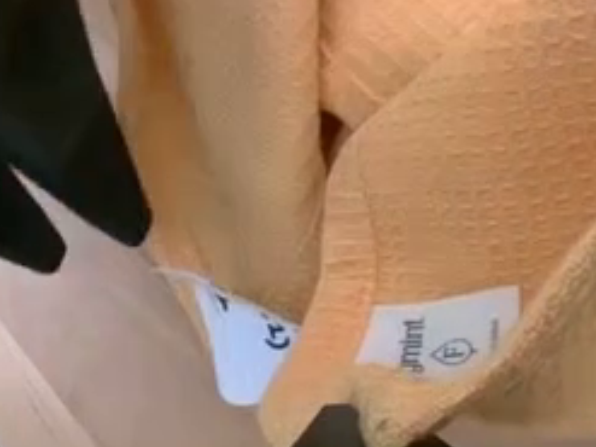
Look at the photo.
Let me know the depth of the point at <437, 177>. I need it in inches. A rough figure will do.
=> 6 in
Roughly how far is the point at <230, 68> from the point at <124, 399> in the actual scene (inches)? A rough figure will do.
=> 5 in
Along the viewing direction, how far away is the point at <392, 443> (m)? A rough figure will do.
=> 0.09 m
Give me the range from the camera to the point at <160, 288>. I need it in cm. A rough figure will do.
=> 25 cm
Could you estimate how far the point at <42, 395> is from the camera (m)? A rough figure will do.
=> 0.29 m
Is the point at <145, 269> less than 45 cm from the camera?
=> Yes
